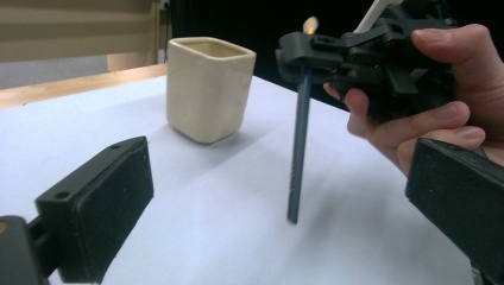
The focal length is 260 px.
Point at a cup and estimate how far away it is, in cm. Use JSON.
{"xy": [210, 63], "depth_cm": 26.1}
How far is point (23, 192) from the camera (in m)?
0.21
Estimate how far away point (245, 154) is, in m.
0.32
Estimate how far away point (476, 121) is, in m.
0.18
